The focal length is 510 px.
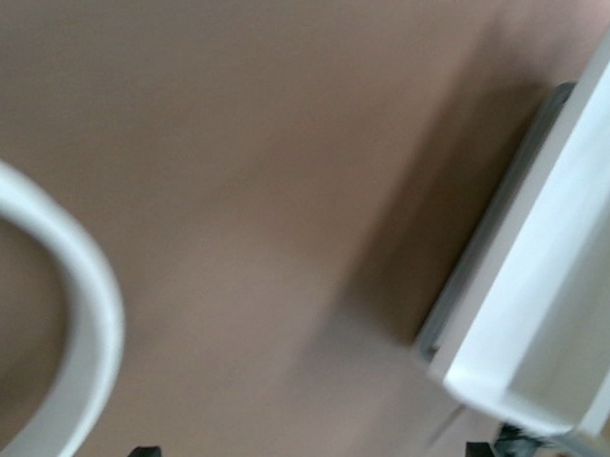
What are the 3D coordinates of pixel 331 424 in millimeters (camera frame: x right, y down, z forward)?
(21, 155, 394)

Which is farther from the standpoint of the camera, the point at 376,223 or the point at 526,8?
the point at 526,8

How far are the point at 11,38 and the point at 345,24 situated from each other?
0.14 metres

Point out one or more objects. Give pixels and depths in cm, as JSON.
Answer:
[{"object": "drawer", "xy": [597, 270], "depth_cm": 40.0}]

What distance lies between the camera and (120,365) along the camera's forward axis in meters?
0.23

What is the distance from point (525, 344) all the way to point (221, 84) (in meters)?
0.32

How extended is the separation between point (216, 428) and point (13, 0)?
0.23m

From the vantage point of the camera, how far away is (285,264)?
0.28 metres

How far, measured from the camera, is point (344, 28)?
0.25 m

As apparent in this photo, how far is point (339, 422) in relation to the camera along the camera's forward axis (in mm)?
402

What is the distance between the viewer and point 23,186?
6.62 inches

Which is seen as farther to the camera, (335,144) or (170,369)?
(335,144)

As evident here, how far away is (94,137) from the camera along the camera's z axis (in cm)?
18.9

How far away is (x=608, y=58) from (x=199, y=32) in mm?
258

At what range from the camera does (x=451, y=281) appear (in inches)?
16.91

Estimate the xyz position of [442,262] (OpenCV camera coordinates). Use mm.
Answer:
(116, 29, 422)

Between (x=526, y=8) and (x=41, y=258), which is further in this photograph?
(x=526, y=8)

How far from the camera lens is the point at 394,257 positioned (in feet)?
1.19
